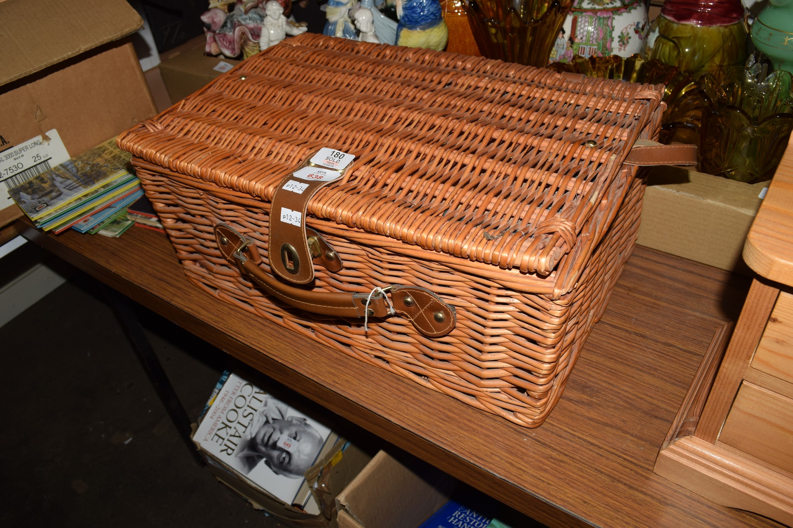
### Need to know how much deeper the paperback book at (264, 440) is than the woven wicker lid at (416, 145). Reply in plain English.
Measured from the camera, the paperback book at (264, 440) sits behind the woven wicker lid at (416, 145) by 37.9 centimeters.

### For this image, is the cardboard box at (698, 216) less than 32 centimeters away from the camera? (Y/N)
N

### Can you tell how far the wicker picnic basket is from the camera? Reply in plain English.
The wicker picnic basket lies at roughly 64.8 centimeters from the camera.

### Which one is more in the foreground, the point at (543, 35) or the point at (527, 289)? Reply in plain English.
For the point at (543, 35) versus the point at (527, 289), closer to the camera is the point at (527, 289).

### The point at (685, 362) — depth? Reply in plain English.
The depth of the point at (685, 362) is 72.9 centimeters.

### What is the Euclidean distance between the woven wicker lid at (416, 145) and the wicker picnic basket at (411, 208)? Reply in plain English.
In the real scene, the woven wicker lid at (416, 145) and the wicker picnic basket at (411, 208) are separated by 8.7 centimeters, point to point.

